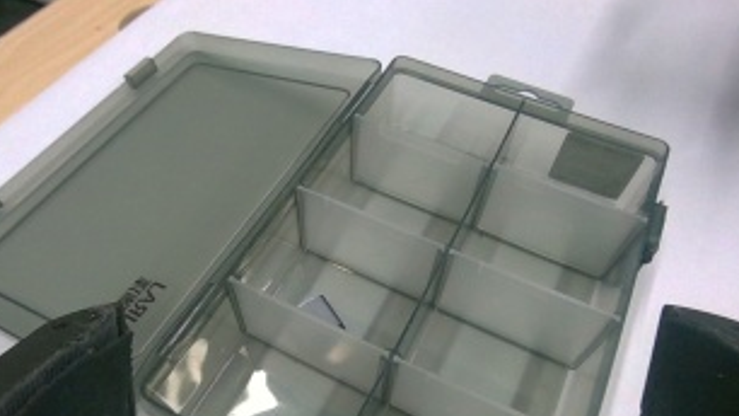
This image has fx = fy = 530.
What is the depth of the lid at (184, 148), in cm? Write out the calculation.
Physical size ~ 20.1 cm
Edges: (4, 330), (287, 46)
Apparent size = sqrt((287 - 4)**2 + (330 - 46)**2) = 401 px
Depth = focal length * physical size / apparent size = 530 * 20.1 / 401 = 26.6 cm
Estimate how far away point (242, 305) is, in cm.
19.6
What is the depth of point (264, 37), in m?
0.333
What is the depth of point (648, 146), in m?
0.225
